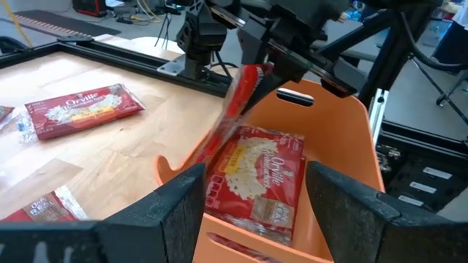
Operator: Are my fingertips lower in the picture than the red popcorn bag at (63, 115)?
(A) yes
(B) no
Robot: A
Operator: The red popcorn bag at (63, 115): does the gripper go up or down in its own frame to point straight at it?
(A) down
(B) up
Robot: A
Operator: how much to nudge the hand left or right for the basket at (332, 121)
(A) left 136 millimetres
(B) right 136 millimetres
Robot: B
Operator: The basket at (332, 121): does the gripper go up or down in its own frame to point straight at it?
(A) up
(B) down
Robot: B
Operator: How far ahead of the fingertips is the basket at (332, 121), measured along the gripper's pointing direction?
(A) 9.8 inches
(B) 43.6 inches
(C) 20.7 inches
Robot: A
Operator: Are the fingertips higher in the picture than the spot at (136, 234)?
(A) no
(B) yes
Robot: B
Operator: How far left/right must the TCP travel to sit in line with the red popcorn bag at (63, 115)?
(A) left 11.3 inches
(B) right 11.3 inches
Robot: A
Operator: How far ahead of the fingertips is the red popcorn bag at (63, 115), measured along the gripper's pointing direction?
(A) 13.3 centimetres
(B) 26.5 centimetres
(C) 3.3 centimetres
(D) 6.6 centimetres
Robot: B
